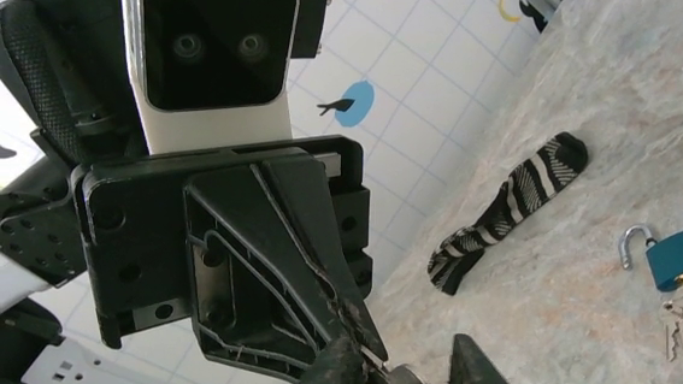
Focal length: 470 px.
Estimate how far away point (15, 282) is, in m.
0.266
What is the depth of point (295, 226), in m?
0.136
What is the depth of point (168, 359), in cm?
71.4
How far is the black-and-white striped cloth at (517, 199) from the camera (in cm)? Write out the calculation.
Actual span ≈ 24.5 cm
Edge pixels: (432, 281), (578, 141)
Span in pixels = sqrt((578 - 432)^2 + (281 - 141)^2) = 202 px
Distance = focal length * actual span / span in pixels = 470 * 24.5 / 202 = 57.0 cm
